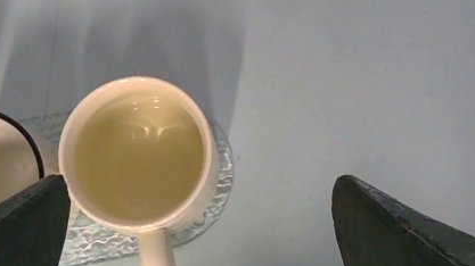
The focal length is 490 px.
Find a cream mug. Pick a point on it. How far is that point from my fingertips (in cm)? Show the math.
Where the fingertips would meet: pixel (197, 184), depth ≈ 14.9 cm
Cream mug: pixel (137, 146), depth ≈ 36.1 cm
Forward = object depth − fingertip depth = 36.1 − 14.9 = 21.2 cm
Right of the fingertips ≈ -4.5 cm
Down from the fingertips ≈ -0.4 cm
Distance = √(forward² + right² + down²) = √(21.2² + (-4.5)² + (-0.4)²) = 21.7 cm
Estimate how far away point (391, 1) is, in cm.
39.1
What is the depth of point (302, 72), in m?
0.381
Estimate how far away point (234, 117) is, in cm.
37.5
